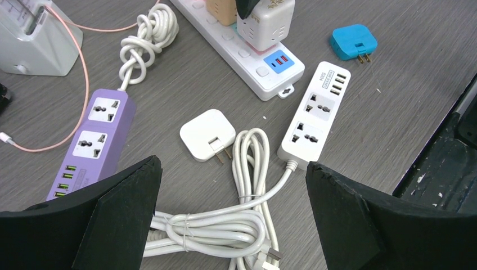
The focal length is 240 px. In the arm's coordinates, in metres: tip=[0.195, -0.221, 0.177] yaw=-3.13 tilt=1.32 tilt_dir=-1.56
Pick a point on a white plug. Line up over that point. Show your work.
White plug: at (207, 132)
Spot straight below the gripper: (233, 204)
Offset right in the image ≈ -0.034 m
Offset up in the image ≈ 0.096 m
Image right, in the arm's axes = (cos(yaw), sin(yaw)) = (cos(-3.13), sin(-3.13)) = (-1.000, -0.012)
Image up, in the arm's axes = (-sin(yaw), cos(yaw)) = (0.012, -1.000)
Move = offset right × image right + offset up × image up = -0.034 × (-1.000, -0.012) + 0.096 × (0.012, -1.000) = (0.035, -0.096) m
Target = tip + move = (0.195, -0.221) + (0.035, -0.096) = (0.230, -0.317) m
Length of the move = √(0.035² + (-0.096)²) = 0.102 m
Lined up to begin with (within 0.02 m)? 0.102 ≥ 0.02, so no
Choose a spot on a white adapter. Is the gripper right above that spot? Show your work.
White adapter: at (304, 140)
Spot straight below the gripper: (233, 204)
Offset right in the image ≈ 0.089 m
Offset up in the image ≈ 0.079 m
Image right, in the arm's axes = (cos(yaw), sin(yaw)) = (cos(-3.13), sin(-3.13)) = (-1.000, -0.012)
Image up, in the arm's axes = (-sin(yaw), cos(yaw)) = (0.012, -1.000)
Move = offset right × image right + offset up × image up = 0.089 × (-1.000, -0.012) + 0.079 × (0.012, -1.000) = (-0.088, -0.080) m
Target = tip + move = (0.195, -0.221) + (-0.088, -0.080) = (0.107, -0.301) m
Length of the move = √((-0.088)² + (-0.080)²) = 0.119 m
Lined up (within 0.02 m)? 0.119 ≥ 0.02, so no
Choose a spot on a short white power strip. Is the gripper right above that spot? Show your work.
Short white power strip: at (270, 70)
Spot straight below the gripper: (233, 204)
Offset right in the image ≈ 0.053 m
Offset up in the image ≈ 0.187 m
Image right, in the arm's axes = (cos(yaw), sin(yaw)) = (cos(-3.13), sin(-3.13)) = (-1.000, -0.012)
Image up, in the arm's axes = (-sin(yaw), cos(yaw)) = (0.012, -1.000)
Move = offset right × image right + offset up × image up = 0.053 × (-1.000, -0.012) + 0.187 × (0.012, -1.000) = (-0.051, -0.188) m
Target = tip + move = (0.195, -0.221) + (-0.051, -0.188) = (0.144, -0.409) m
Length of the move = √((-0.051)² + (-0.188)²) = 0.195 m
Lined up (within 0.02 m)? 0.195 ≥ 0.02, so no
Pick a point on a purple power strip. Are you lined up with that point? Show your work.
Purple power strip: at (93, 154)
Spot straight below the gripper: (233, 204)
Offset right in the image ≈ -0.168 m
Offset up in the image ≈ 0.058 m
Image right, in the arm's axes = (cos(yaw), sin(yaw)) = (cos(-3.13), sin(-3.13)) = (-1.000, -0.012)
Image up, in the arm's axes = (-sin(yaw), cos(yaw)) = (0.012, -1.000)
Move = offset right × image right + offset up × image up = -0.168 × (-1.000, -0.012) + 0.058 × (0.012, -1.000) = (0.169, -0.056) m
Target = tip + move = (0.195, -0.221) + (0.169, -0.056) = (0.364, -0.277) m
Length of the move = √(0.169² + (-0.056)²) = 0.178 m
Lined up (within 0.02 m)? 0.178 ≥ 0.02, so no
